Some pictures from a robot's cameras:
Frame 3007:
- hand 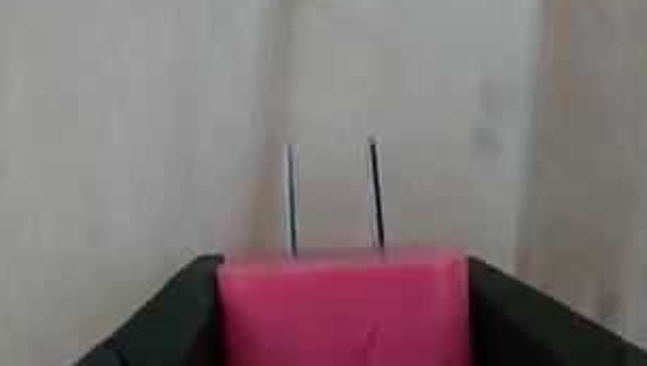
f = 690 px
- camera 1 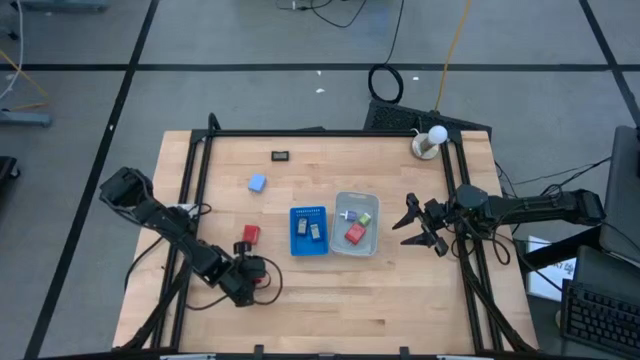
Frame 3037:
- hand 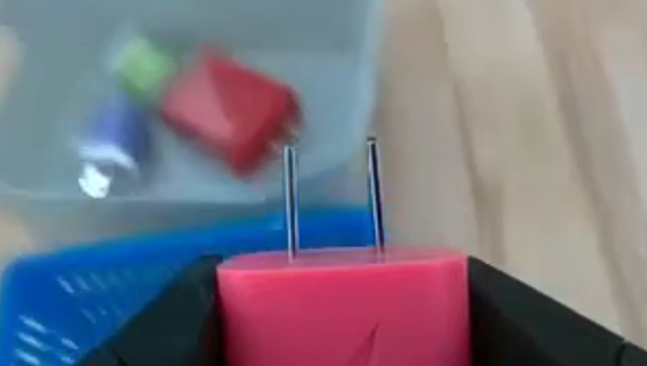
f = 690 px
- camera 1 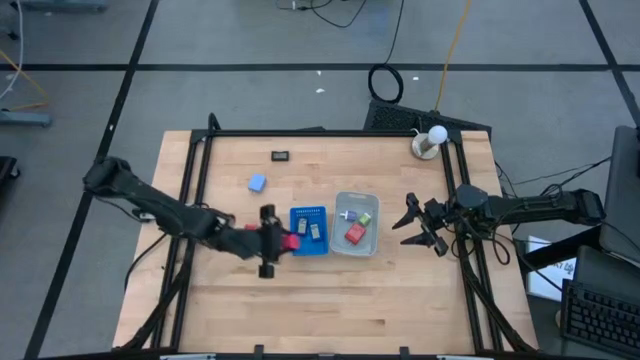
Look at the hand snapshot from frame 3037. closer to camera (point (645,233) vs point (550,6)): point (645,233)
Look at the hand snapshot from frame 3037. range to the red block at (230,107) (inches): 12.9
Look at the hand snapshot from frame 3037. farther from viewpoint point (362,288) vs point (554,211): point (554,211)
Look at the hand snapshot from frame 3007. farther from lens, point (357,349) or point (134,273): point (134,273)
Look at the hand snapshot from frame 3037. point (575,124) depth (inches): 13.0
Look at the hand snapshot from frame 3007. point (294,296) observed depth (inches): 3.3
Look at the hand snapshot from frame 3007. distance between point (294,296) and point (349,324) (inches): 0.3
